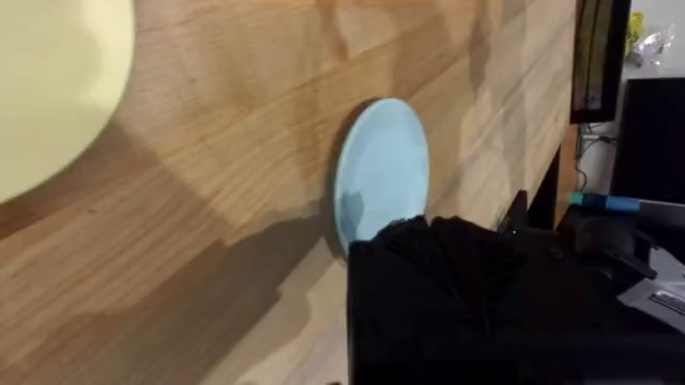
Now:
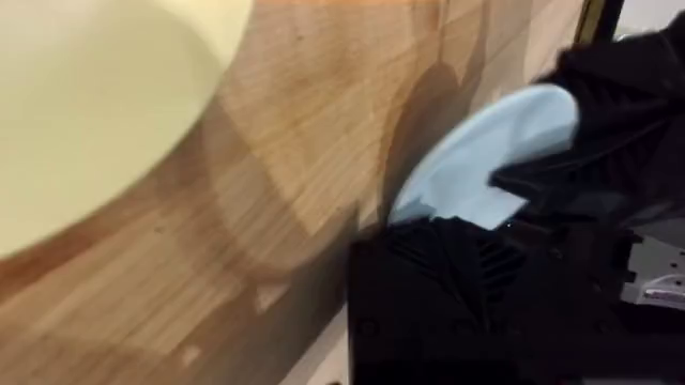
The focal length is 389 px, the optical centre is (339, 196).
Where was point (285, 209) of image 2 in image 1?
[205, 202]
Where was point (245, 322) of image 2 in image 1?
[182, 289]
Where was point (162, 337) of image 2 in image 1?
[105, 289]
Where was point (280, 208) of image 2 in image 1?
[200, 201]
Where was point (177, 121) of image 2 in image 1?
[85, 136]
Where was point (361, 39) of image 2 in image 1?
[257, 75]
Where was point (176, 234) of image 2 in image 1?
[106, 215]
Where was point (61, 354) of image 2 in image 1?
[28, 288]
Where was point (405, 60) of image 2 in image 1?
[313, 86]
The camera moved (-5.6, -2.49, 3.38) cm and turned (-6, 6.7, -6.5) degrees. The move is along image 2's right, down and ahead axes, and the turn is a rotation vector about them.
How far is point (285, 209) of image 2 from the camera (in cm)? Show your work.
Match in image 1: (205, 202)
Lens distortion: small
Without the rotation = (205, 202) rotated by (6, -6.7, 6.5) degrees = (153, 142)
Parallax in x = 153 - 285 = -132 px
Pixels from centre = 153 - 339 = -186 px
Depth = (focal length * move right - pixels from centre * move ahead) / parallax = (389 * (-5.6) - (-186) * 3.38) / (-132) = (-2178.4 - (-628.68)) / (-132) = -1549.72 / (-132) = 11.7 cm
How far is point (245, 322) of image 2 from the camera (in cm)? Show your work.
Match in image 1: (182, 289)
Lens distortion: small
Without the rotation = (182, 289) rotated by (6, -6.7, 6.5) degrees = (122, 229)
Parallax in x = 122 - 245 = -123 px
Pixels from centre = 122 - 339 = -217 px
Depth = (focal length * move right - pixels from centre * move ahead) / parallax = (389 * (-5.6) - (-217) * 3.38) / (-123) = (-2178.4 - (-733.46)) / (-123) = -1444.94 / (-123) = 11.7 cm
